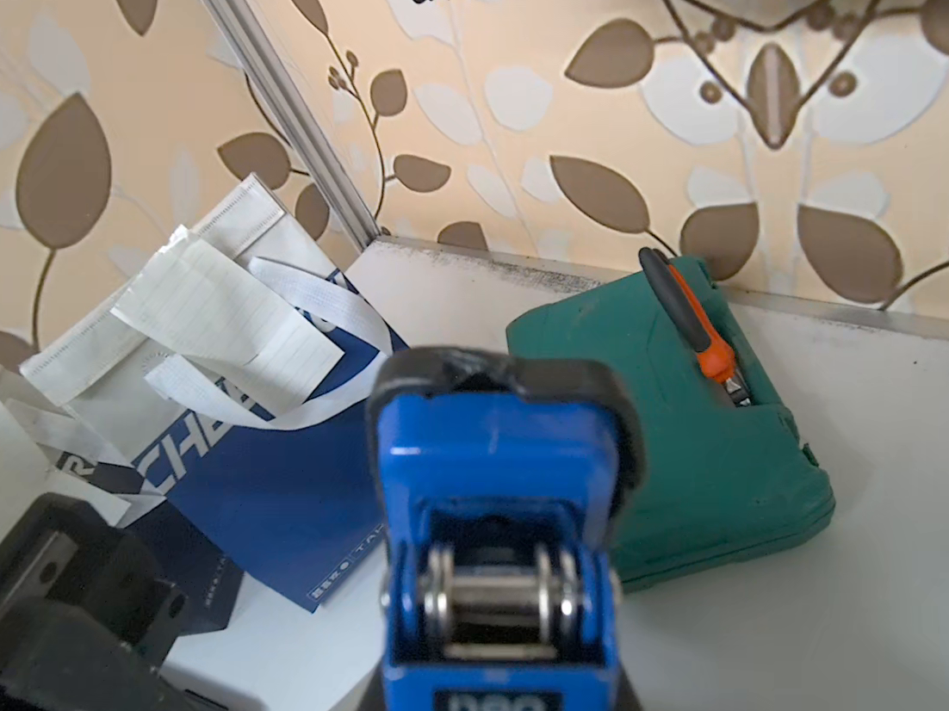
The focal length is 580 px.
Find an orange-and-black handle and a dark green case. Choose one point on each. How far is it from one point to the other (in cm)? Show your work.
Orange-and-black handle: at (715, 356), depth ≈ 42.0 cm
Dark green case: at (732, 496), depth ≈ 36.3 cm
Gap across the image ≈ 8.1 cm
Depth gap = 42.0 - 36.3 = 5.7 cm
Straight-line distance = √(gap across the image² + depth gap²) = √(8.1² + 5.7²) = 9.9 cm
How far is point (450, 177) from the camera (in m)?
0.689
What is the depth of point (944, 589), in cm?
33.5
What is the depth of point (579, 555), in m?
0.073
